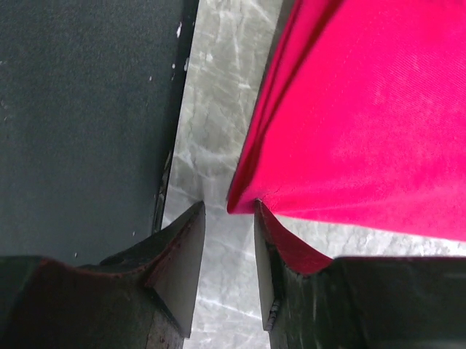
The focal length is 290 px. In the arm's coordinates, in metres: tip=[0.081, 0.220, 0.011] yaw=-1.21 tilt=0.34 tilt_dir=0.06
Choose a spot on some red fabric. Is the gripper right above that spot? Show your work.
Red fabric: pixel (357, 138)
Going straight down, the gripper lands at: (228, 207)
Offset right in the picture ≈ 0.061 m
Offset up in the picture ≈ 0.038 m
Picture right, in the arm's axes = (cos(yaw), sin(yaw)) = (cos(-1.21), sin(-1.21)) = (0.353, -0.936)
Picture up, in the arm's axes = (-sin(yaw), cos(yaw)) = (0.936, 0.353)
Move = offset right × picture right + offset up × picture up = 0.061 × (0.353, -0.936) + 0.038 × (0.936, 0.353) = (0.057, -0.044) m
New position = tip + move = (0.081, 0.220) + (0.057, -0.044) = (0.138, 0.176) m
Length of the move = √(0.057² + (-0.044)²) = 0.072 m
Lined up (within 0.02 m)? 0.072 ≥ 0.02, so no
